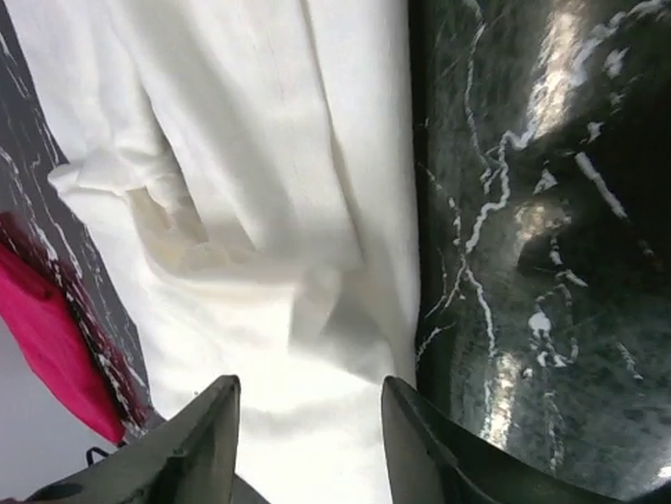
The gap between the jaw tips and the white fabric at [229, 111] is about 0.092 metres.
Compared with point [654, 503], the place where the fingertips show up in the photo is higher.
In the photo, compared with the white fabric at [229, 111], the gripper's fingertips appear lower.
